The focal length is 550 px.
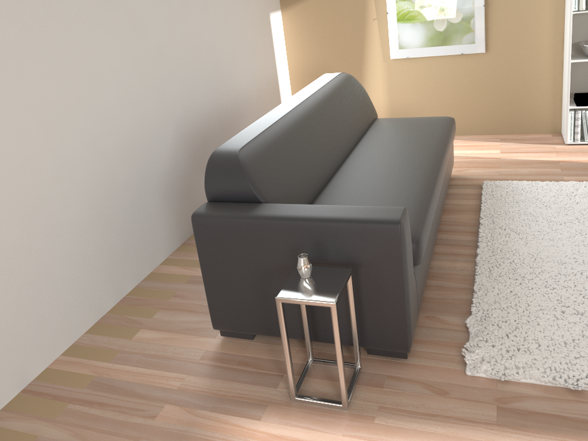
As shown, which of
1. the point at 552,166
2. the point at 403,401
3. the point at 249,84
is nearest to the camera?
the point at 403,401

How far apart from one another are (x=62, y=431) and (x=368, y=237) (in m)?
1.41

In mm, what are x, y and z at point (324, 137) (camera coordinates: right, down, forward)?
(179, -481, 3153)

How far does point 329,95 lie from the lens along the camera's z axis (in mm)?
3538

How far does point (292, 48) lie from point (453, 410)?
12.8 ft

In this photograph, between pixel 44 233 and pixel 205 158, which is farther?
pixel 205 158

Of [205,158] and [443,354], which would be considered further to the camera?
[205,158]

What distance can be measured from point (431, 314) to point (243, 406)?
0.96 metres

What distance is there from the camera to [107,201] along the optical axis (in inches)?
116

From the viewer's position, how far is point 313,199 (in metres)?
2.78

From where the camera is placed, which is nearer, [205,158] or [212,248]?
[212,248]

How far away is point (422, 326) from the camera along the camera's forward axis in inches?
100

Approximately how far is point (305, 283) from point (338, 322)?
19cm

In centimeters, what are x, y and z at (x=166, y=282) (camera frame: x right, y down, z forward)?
(-73, 35, 321)

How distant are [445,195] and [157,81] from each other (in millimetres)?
1930

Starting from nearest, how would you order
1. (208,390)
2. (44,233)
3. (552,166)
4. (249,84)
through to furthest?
(208,390), (44,233), (552,166), (249,84)

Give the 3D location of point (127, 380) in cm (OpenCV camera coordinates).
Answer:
(-72, 68, 247)

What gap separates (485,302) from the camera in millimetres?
2595

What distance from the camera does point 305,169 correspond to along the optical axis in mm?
2803

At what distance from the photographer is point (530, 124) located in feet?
15.6

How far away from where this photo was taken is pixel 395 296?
2195 millimetres

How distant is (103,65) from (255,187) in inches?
45.6

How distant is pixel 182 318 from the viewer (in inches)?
112
